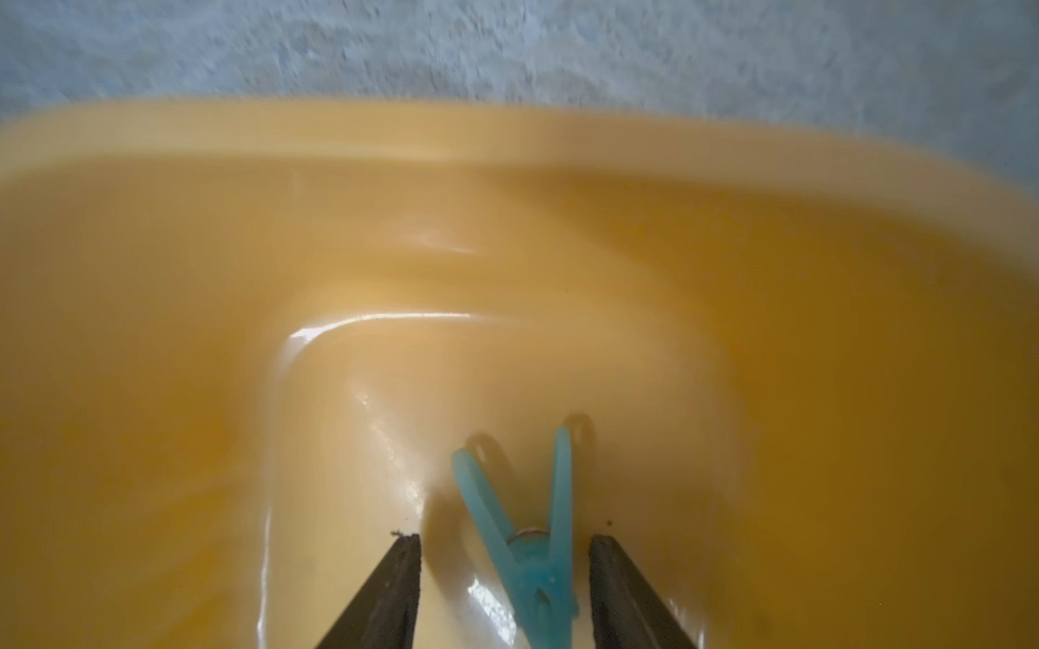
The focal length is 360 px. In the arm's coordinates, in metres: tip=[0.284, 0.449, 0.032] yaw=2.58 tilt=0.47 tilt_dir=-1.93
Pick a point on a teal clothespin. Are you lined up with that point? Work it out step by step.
Teal clothespin: pixel (534, 561)
Going straight down, the gripper lands at: (506, 549)
Gap right in the image ≈ 0.007 m
Gap up in the image ≈ -0.002 m
Image right, in the arm's axes = (cos(yaw), sin(yaw)) = (cos(2.58), sin(2.58)) = (-0.846, 0.533)
Image up, in the arm's axes = (-sin(yaw), cos(yaw)) = (-0.533, -0.846)
Move = gap right * image right + gap up * image up = 0.007 * (-0.846, 0.533) + (-0.002) * (-0.533, -0.846) = (-0.005, 0.005) m
Goal = tip + move = (0.284, 0.449) + (-0.005, 0.005) = (0.279, 0.454) m
Distance to move = sqrt((-0.005)^2 + 0.005^2) = 0.007 m
Lined up (within 0.02 m)? 0.007 < 0.02, so yes
